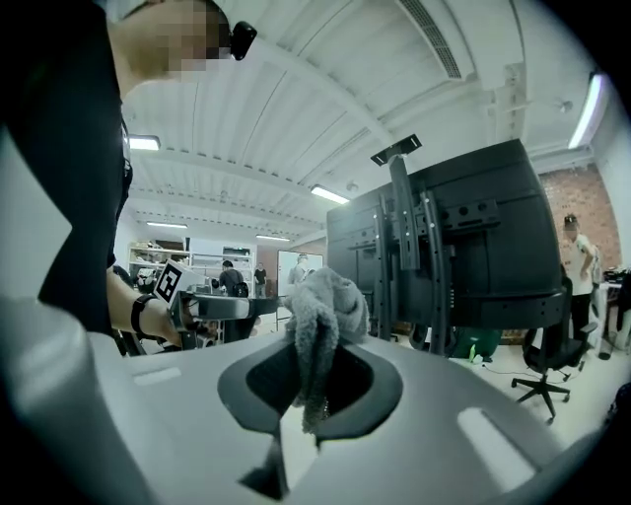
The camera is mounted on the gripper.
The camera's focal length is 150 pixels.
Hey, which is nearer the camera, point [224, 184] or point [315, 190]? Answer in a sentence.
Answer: Comparing point [224, 184] with point [315, 190], the nearer to the camera is point [315, 190].
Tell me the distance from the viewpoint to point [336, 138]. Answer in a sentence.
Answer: The z-distance from the camera to point [336, 138] is 1.65 metres.
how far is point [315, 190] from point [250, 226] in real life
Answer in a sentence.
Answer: The distance of point [250, 226] from point [315, 190] is about 3.39 metres.
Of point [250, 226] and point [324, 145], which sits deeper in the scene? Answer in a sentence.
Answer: Depth comparison of point [250, 226] and point [324, 145]: the farther is point [250, 226].
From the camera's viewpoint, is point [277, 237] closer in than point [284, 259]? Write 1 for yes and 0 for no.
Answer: 0
